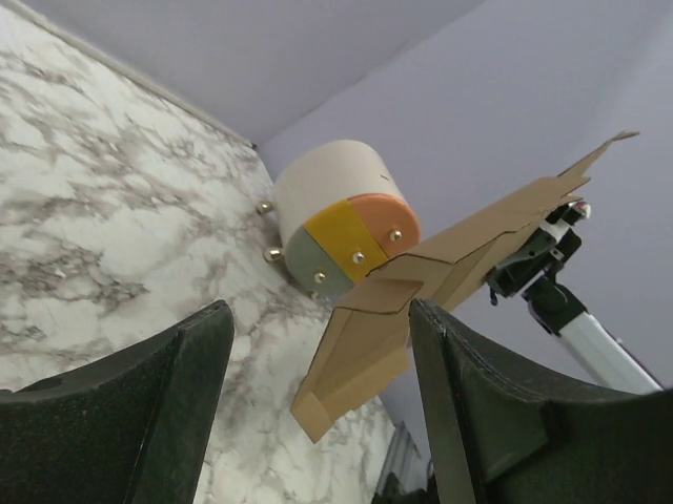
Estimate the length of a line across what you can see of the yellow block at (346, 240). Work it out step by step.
Physical span ≈ 7.9 cm
Endpoints: (328, 255), (365, 227)
Span in pixels = √((365 − 328)² + (255 − 227)²) = 46 px
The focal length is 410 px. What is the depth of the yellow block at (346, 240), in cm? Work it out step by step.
Depth = focal length × physical span ÷ span in pixels = 410 × 7.9 ÷ 46 = 70.4 cm
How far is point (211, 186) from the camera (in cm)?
65.7
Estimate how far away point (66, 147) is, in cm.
39.7
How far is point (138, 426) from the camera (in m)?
0.078
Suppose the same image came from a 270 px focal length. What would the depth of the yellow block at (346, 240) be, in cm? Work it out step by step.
Depth = focal length × physical span ÷ span in pixels = 270 × 7.9 ÷ 46 = 46.4 cm
